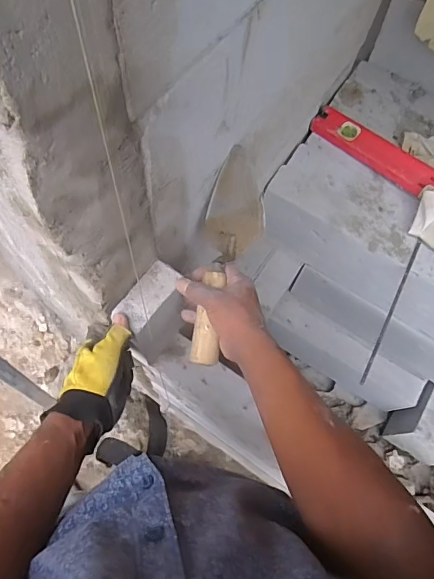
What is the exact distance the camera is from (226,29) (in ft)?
1.247

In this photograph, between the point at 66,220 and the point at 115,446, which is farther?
the point at 115,446

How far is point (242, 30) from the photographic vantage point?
411 millimetres

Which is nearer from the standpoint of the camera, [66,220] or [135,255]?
[66,220]

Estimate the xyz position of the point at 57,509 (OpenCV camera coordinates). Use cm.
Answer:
(-14.4, 19.8, 38.8)

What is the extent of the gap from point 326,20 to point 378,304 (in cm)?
63.0

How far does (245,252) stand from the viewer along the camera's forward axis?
1.024 meters

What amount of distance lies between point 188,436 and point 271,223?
70.0cm

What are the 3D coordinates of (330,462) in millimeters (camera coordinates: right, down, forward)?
(100, 151, 377)

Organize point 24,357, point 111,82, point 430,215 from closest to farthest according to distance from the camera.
point 111,82
point 430,215
point 24,357

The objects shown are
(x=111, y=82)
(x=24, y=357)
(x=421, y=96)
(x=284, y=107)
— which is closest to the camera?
(x=111, y=82)

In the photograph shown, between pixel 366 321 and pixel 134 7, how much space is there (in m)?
1.031

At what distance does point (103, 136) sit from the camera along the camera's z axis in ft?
1.049

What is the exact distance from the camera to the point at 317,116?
3.117 ft

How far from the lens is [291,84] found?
2.227 ft

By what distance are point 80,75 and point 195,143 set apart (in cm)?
21.7

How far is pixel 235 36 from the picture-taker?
0.407 meters

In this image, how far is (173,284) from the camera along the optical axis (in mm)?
552

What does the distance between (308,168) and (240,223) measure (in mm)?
433

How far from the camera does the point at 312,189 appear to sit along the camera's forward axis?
0.903m

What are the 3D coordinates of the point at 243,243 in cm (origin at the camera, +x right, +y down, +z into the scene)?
(3.5, -6.2, 57.9)

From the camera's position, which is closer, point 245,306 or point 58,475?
point 58,475

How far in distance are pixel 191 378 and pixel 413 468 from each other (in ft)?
3.108
